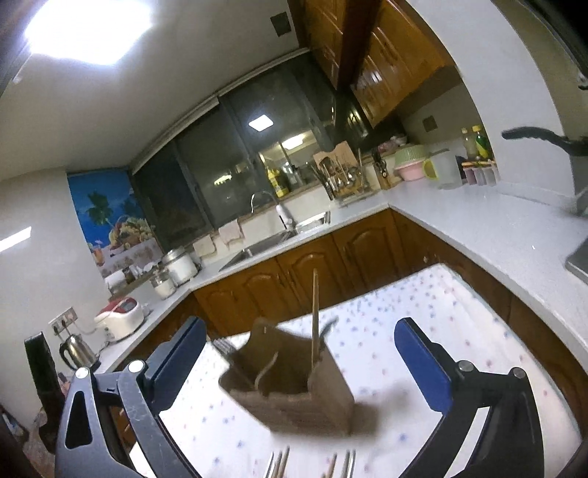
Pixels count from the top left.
Give the depth of the spot at pixel (x=156, y=175) relative to the camera.

199.6 centimetres

Camera distance of the spot at pixel (x=375, y=235)?

119.2 centimetres

Quick one: depth of the spot at pixel (x=474, y=317)?

28.6 centimetres

Out of the spot at pixel (x=177, y=87) and the spot at pixel (x=434, y=157), which is closer in?

the spot at pixel (x=434, y=157)

What's the camera's distance to the spot at pixel (x=297, y=392)?

26.9 centimetres

Depth of the spot at pixel (x=382, y=77) from the viewer?

86.3 centimetres

